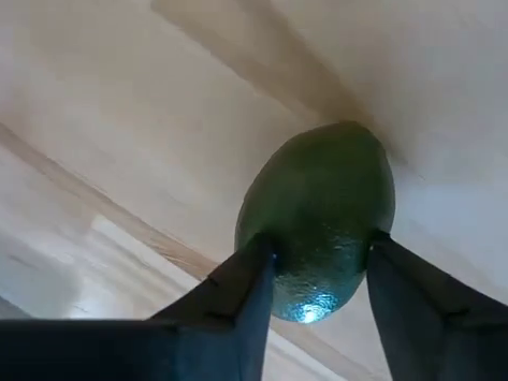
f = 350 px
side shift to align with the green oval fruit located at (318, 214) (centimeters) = 0.2 left
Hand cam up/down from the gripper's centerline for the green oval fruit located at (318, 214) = up
